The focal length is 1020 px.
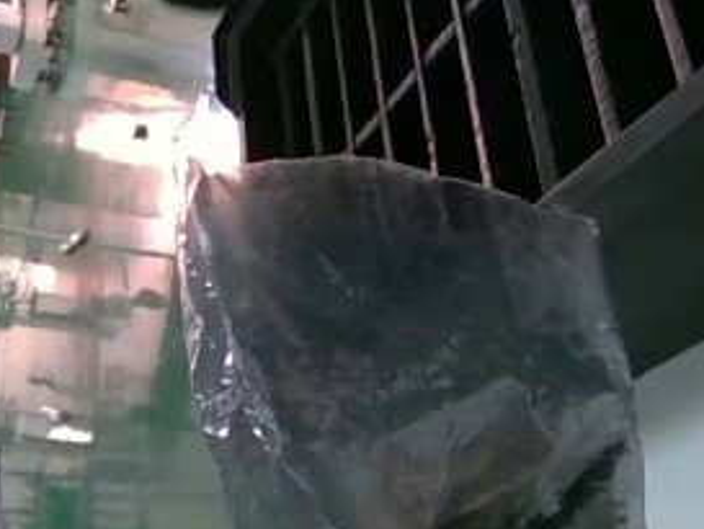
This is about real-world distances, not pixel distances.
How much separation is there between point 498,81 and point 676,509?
23.7cm

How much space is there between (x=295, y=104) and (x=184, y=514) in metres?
2.933

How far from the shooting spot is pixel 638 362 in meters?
0.527

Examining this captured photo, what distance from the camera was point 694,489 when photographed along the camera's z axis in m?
0.498

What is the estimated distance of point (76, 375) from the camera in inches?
200.37

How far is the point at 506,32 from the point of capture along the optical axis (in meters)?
0.548

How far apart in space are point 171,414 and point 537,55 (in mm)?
3374

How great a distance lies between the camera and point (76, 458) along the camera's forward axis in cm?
488.5

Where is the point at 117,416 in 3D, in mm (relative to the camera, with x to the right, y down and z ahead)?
(-1020, 662, 4337)

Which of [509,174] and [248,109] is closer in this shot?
[509,174]

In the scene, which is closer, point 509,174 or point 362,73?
point 509,174

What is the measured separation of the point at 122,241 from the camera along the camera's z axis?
4.585 metres

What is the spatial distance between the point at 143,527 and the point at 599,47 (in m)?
3.635

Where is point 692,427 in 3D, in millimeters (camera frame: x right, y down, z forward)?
(169, 81, 507)

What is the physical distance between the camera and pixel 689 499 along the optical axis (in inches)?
19.68

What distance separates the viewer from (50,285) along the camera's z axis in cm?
581.4
